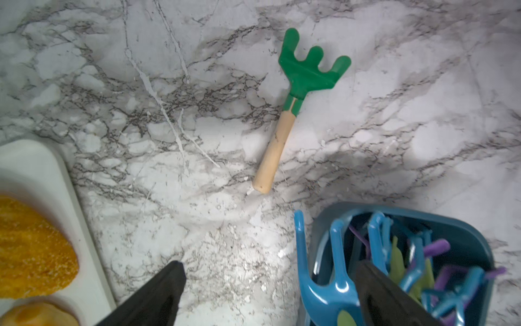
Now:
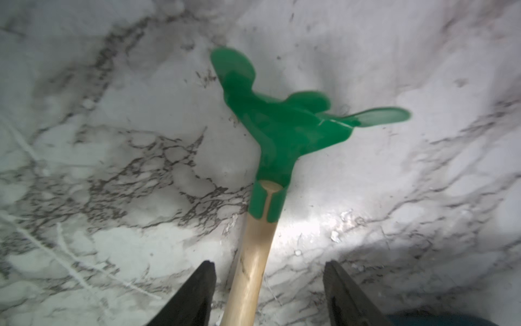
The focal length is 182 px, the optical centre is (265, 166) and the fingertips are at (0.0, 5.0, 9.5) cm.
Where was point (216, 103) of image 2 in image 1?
[274, 63]
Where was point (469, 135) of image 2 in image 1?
[391, 97]
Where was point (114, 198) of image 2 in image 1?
[214, 100]
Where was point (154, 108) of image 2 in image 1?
[247, 60]
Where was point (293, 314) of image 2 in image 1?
[294, 195]
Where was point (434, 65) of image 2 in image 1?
[372, 62]
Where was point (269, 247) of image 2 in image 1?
[288, 133]
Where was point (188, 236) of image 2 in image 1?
[245, 128]
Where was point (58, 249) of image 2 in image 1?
[176, 124]
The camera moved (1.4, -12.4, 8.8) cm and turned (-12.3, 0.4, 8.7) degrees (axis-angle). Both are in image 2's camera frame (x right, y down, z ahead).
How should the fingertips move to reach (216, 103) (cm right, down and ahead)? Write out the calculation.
Same point in image 1: (274, 63)
Lens distortion: small, but non-square pixels can throw off triangulation
Depth ≈ 9.4 cm
Right of the camera ≈ -2.6 cm
Down from the camera ≈ -3.0 cm
From the fingertips = (right, down, depth) − fingertips = (-2.6, -3.0, 9.4) − (0.0, 5.0, 9.5) = (-2.6, -8.0, -0.1) cm
Is that point where the fingertips would close? no
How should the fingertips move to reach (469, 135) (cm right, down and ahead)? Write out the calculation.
Same point in image 1: (391, 97)
Lens distortion: small
With the camera's turn undone = (391, 97) rotated by (12.3, -0.4, -8.7) degrees = (389, 26)
Shift in y = 26 − 135 = -109 px
Pixels from centre = 26 − 166 = -140 px
Depth = (focal length × move down − pixels from centre × move ahead) ÷ shift = (182 × (-12.4) − (-140) × 8.8) ÷ (-109) = (-2256.8 − (-1232)) ÷ (-109) = -1024.8 ÷ (-109) = 9.4 cm
Right of the camera = (x − centre x) × depth ÷ focal length = (469 − 265) × 9.4 ÷ 182 = 10.5 cm
Down from the camera = (y − centre y) × depth ÷ focal length = (135 − 166) × 9.4 ÷ 182 = -1.6 cm
From the fingertips = (right, down, depth) − fingertips = (10.5, -1.6, 9.4) − (0.0, 5.0, 9.5) = (10.5, -6.6, -0.1) cm
Is that point where the fingertips would close? no
